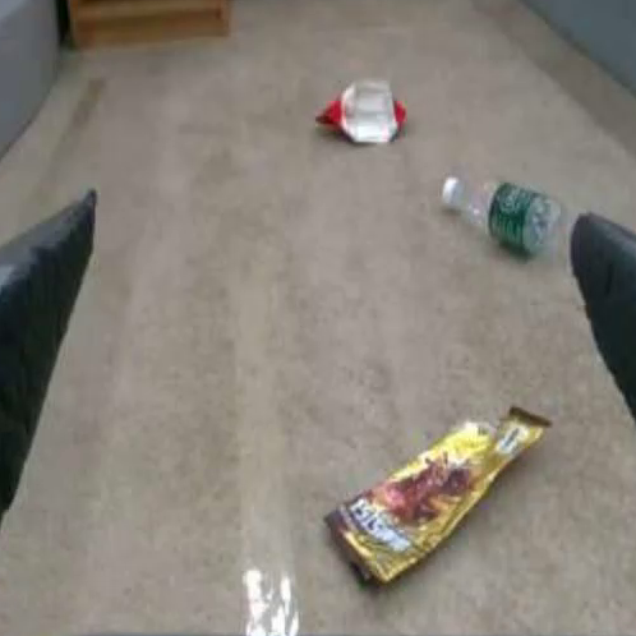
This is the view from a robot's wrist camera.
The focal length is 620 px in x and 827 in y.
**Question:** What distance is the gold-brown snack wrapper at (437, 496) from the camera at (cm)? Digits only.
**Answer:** 56.6

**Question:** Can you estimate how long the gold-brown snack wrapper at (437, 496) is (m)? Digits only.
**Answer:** 0.209

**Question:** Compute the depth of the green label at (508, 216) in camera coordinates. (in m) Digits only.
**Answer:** 0.812

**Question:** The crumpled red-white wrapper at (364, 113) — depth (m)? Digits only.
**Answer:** 1.106

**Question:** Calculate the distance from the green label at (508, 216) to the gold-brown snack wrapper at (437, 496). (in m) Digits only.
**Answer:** 0.350

